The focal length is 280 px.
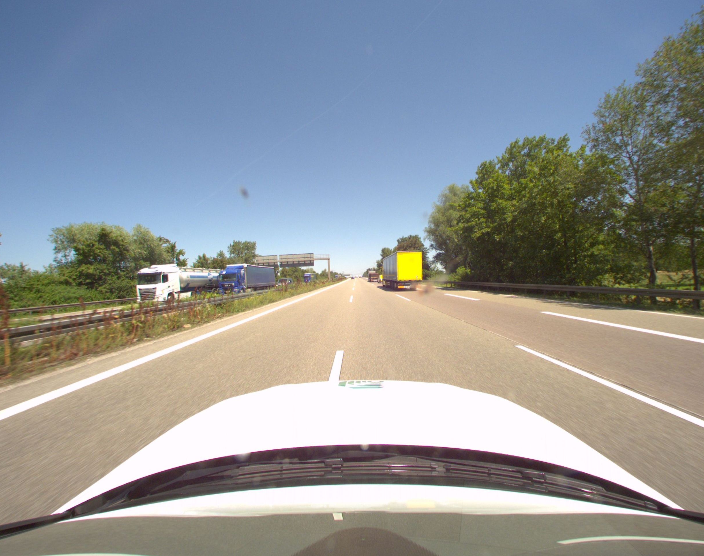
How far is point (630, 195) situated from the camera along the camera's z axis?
15845 mm

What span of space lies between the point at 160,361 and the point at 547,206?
2256 centimetres

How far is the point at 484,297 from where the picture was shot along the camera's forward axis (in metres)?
18.1

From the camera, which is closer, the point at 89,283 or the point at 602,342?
the point at 602,342

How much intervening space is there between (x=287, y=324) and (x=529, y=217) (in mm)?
18403

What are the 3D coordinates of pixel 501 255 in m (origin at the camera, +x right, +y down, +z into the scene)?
(13.82, -2.09, 25.59)

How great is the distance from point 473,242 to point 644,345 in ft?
73.9

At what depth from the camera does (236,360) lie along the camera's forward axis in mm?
5412

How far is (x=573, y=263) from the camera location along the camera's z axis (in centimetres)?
1830

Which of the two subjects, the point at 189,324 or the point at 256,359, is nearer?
the point at 256,359

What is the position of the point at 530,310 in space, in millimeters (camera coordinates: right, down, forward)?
(7293, 1301, 11261)

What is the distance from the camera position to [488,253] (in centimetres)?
2736

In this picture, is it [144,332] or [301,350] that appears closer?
[301,350]

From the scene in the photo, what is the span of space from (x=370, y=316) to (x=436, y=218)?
55.3m

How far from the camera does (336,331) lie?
8104mm

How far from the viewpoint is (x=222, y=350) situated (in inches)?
249

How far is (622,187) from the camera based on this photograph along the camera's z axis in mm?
13101

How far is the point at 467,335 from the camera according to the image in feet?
22.7

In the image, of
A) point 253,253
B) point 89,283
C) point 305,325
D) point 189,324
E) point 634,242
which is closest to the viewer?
point 305,325

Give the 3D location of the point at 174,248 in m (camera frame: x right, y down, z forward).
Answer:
(-29.46, -4.92, 46.94)

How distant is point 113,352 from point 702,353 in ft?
39.0

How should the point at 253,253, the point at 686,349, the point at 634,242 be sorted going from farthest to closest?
the point at 253,253
the point at 634,242
the point at 686,349

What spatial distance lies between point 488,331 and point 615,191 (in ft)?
51.1
